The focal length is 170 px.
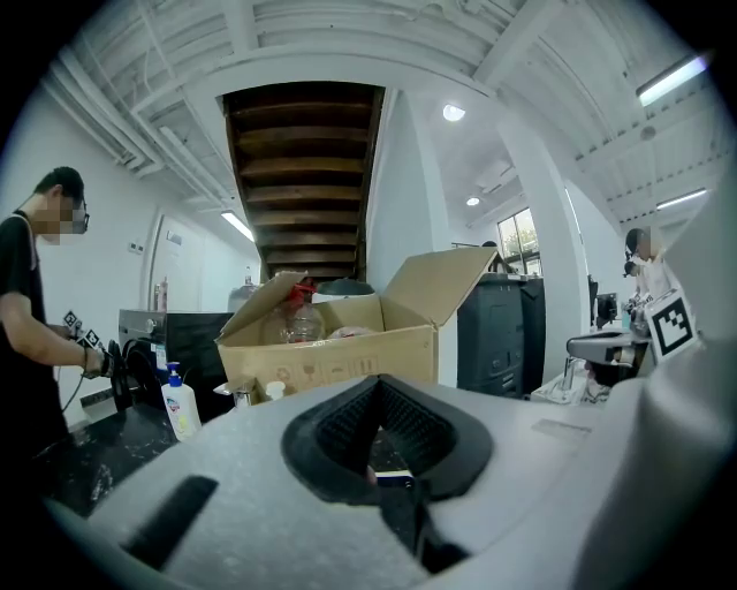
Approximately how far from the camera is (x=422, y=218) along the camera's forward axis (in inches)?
30.44

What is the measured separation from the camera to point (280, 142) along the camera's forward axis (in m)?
1.066

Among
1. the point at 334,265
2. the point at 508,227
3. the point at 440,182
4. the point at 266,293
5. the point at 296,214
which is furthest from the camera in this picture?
the point at 508,227

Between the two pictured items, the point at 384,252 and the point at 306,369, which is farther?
the point at 384,252

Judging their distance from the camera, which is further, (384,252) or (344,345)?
(384,252)

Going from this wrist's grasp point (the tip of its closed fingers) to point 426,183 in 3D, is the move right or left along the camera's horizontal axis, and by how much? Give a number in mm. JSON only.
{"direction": "right", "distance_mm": 236}

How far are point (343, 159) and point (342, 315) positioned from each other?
4.585 ft

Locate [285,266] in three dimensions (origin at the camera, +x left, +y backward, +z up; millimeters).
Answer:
(1173, -2134, 338)

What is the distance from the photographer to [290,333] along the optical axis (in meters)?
0.618

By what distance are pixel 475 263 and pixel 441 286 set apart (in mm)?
113

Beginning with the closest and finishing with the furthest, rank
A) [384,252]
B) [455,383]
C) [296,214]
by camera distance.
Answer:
[455,383]
[384,252]
[296,214]

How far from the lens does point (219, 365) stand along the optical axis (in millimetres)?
781

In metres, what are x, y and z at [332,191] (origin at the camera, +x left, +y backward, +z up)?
(0.405, -1.525, 0.975)

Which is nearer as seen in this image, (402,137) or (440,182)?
(440,182)

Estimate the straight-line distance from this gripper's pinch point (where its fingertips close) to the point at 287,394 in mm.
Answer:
349

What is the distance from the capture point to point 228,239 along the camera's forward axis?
2645 millimetres

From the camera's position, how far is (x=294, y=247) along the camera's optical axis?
195.1 centimetres

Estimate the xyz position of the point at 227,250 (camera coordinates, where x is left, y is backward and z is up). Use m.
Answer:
(2.749, -2.651, 0.784)

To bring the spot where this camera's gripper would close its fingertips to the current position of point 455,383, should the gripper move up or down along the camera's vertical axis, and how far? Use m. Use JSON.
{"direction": "down", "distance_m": 0.339}

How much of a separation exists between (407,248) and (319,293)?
0.727 metres

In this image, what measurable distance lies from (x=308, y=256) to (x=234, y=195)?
1.411 meters

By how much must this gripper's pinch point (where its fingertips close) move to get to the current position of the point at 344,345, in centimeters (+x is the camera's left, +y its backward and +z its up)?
(6.7, -23.2, -5.4)

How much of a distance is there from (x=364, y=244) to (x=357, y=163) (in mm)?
995

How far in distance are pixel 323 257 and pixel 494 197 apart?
5897 mm

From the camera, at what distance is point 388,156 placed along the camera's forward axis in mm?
1247

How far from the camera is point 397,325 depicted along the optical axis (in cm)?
69.0

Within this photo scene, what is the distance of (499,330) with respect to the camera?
2.652ft
